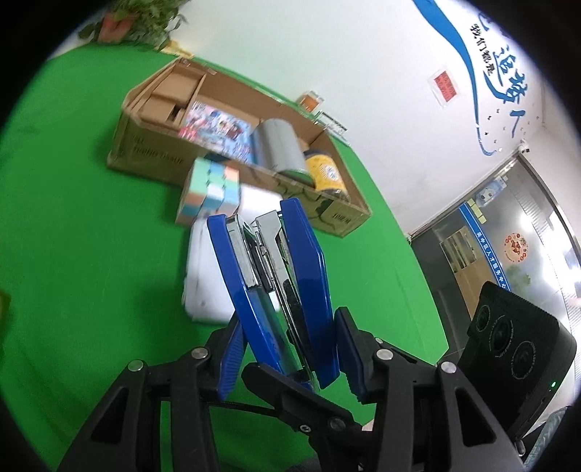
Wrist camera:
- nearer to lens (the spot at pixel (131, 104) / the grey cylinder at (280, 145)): The spot at pixel (131, 104)
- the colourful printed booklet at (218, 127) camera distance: 12.2 in
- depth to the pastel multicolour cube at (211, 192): 8.4 in
